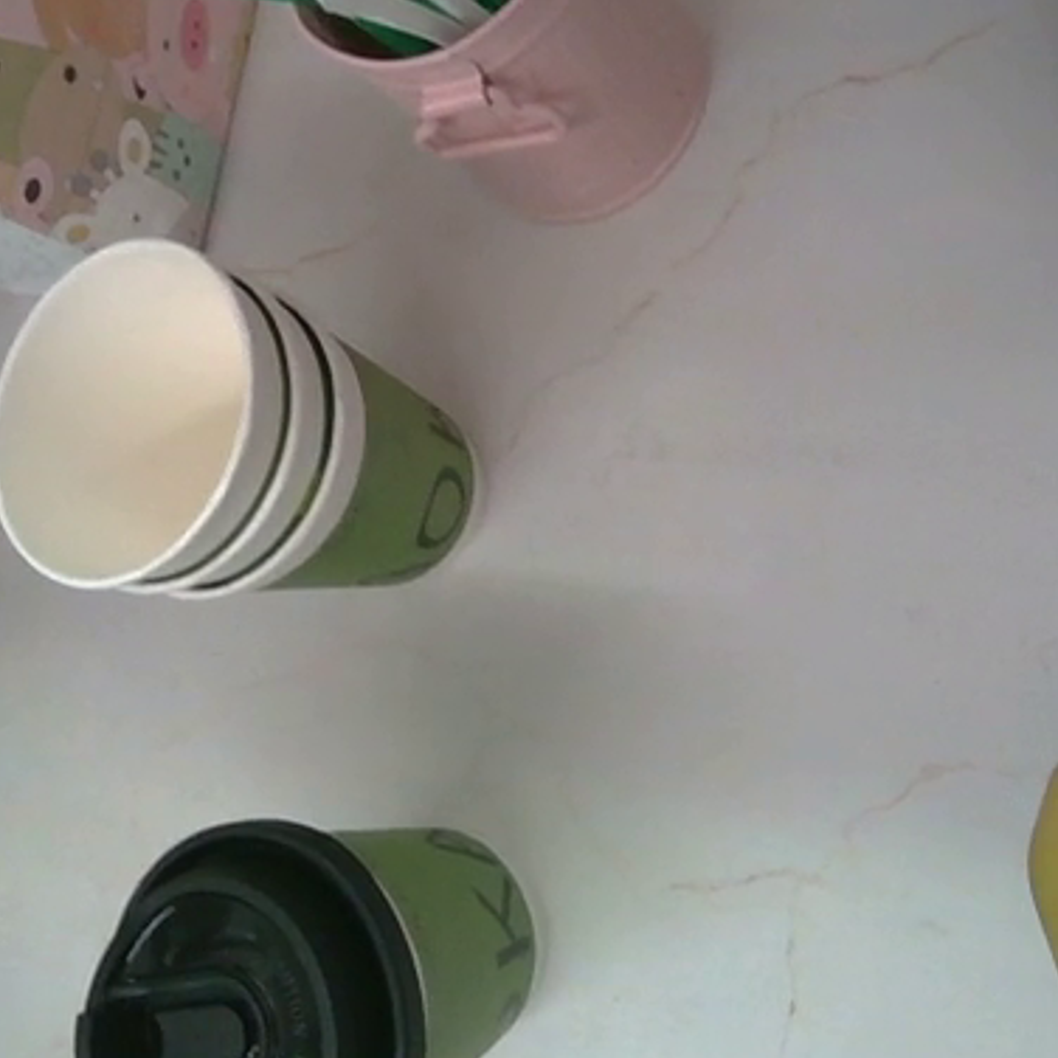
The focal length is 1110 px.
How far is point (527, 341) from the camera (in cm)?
38.6
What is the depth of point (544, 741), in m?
0.353
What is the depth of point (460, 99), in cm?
29.5
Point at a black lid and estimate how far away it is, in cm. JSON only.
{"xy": [243, 986], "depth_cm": 24.4}
